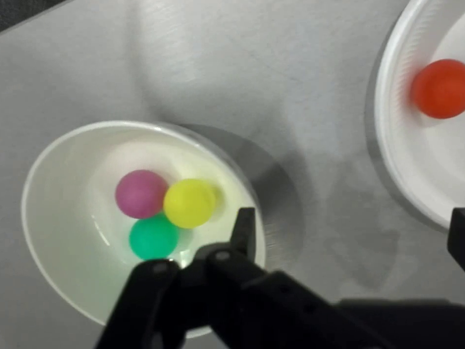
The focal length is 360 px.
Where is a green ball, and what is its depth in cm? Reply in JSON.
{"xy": [154, 235], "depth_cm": 29.2}
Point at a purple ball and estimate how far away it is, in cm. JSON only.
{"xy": [143, 186], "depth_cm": 28.5}
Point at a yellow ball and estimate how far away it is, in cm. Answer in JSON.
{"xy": [191, 196], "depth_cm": 28.1}
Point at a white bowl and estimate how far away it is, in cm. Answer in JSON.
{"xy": [75, 224], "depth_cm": 30.0}
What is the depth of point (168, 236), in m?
0.30
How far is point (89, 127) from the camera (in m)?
0.23
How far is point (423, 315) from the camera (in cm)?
9.1
